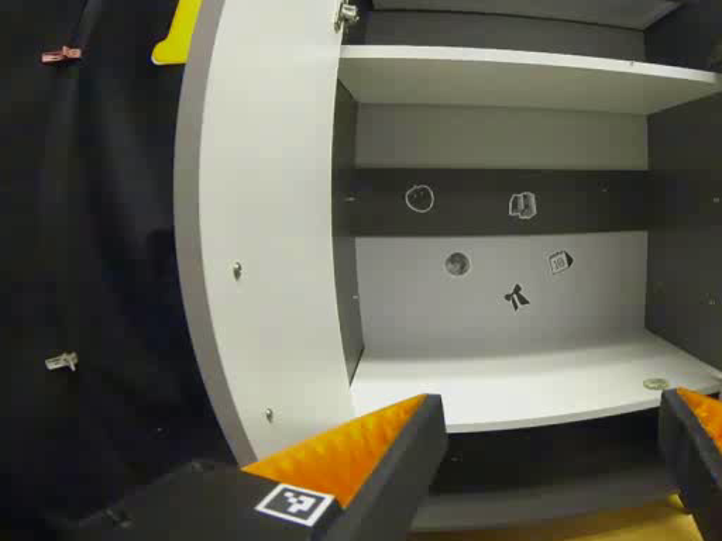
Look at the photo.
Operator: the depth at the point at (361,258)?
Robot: Roughly 29.3 inches from the viewpoint.
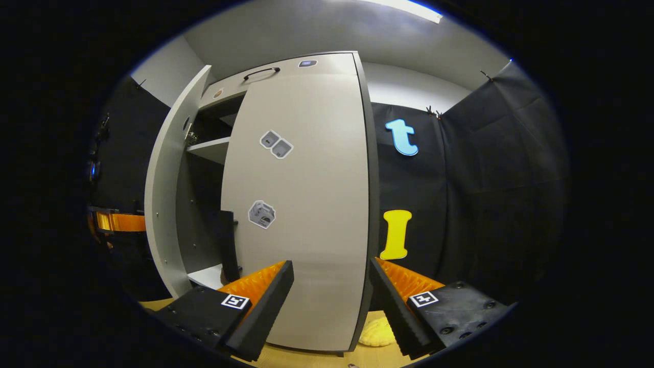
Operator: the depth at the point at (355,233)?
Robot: Roughly 9.4 inches from the viewpoint.
